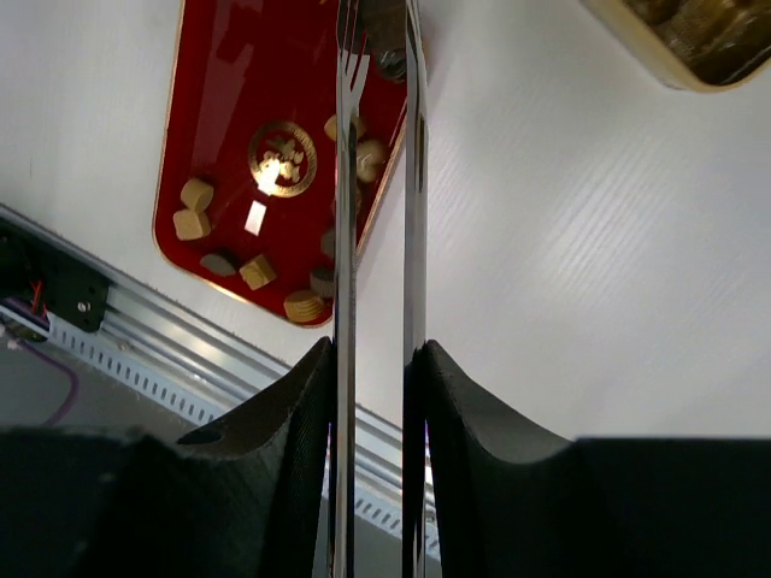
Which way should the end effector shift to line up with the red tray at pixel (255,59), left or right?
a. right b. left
b
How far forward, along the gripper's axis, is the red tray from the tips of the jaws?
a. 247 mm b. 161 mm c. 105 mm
a
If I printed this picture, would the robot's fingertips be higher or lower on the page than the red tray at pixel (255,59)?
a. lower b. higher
a
